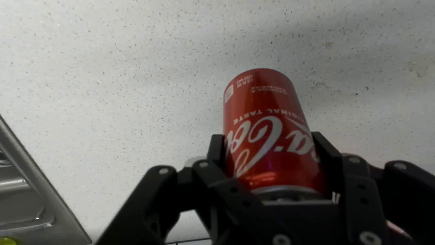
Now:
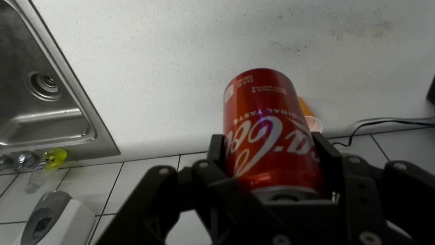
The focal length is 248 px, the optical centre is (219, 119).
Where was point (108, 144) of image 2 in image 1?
[74, 230]
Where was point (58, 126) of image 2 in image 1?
[9, 202]
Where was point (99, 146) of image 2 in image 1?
[59, 234]
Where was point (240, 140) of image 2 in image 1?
moved
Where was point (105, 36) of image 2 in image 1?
[58, 83]
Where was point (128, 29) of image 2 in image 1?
[92, 71]
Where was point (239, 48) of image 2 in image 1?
hidden
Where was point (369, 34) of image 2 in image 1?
out of view
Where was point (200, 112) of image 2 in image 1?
hidden
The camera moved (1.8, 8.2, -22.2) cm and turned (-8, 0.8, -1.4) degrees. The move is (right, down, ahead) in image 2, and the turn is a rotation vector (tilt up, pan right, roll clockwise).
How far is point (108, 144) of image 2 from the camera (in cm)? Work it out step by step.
Match in image 1: (74, 230)
Lens distortion: small
Corrected for the turn = (74, 230) rotated by (8, -0.8, 1.4) degrees = (74, 188)
Shift in y = 188 - 144 = 44 px
Pixels from centre = 188 - 119 = 69 px
Depth = (focal length * move down - pixels from centre * move ahead) / shift = (248 * 8.2 - 69 * (-22.2)) / 44 = (2033.6 - (-1531.8)) / 44 = 3565.4 / 44 = 81.0 cm
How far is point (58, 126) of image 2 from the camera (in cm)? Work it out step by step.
Match in image 1: (9, 202)
Lens distortion: small
Corrected for the turn = (9, 202) rotated by (8, -0.8, 1.4) degrees = (9, 161)
Shift in x = 9 - 58 = -49 px
Pixels from centre = 9 - 219 = -210 px
Depth = (focal length * move right - pixels from centre * move ahead) / shift = (248 * 1.8 - (-210) * (-22.2)) / (-49) = (446.4 - 4662) / (-49) = -4215.6 / (-49) = 86.0 cm
